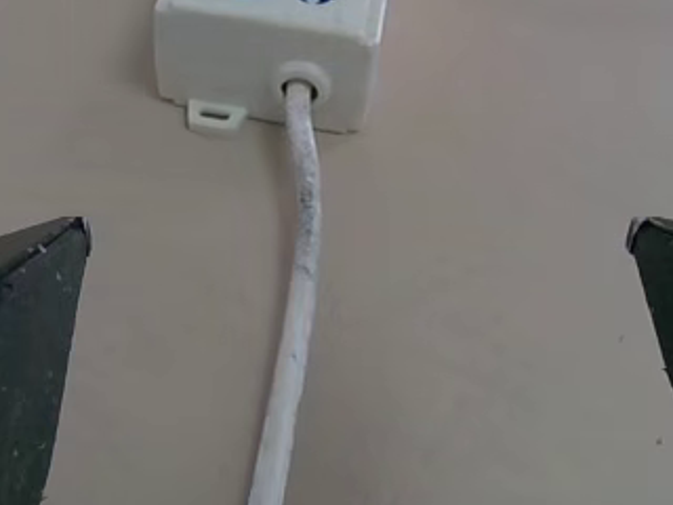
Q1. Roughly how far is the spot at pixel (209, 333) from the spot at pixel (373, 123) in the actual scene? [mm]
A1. About 80mm, straight-line.

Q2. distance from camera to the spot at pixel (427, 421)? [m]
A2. Estimated at 0.174m.

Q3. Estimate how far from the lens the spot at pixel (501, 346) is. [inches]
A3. Close to 7.4in.

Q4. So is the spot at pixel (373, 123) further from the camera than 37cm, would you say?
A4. no

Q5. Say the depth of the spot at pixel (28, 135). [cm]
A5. I'd estimate 21.5cm.

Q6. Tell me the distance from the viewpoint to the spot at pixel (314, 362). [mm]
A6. Somewhere near 179mm.

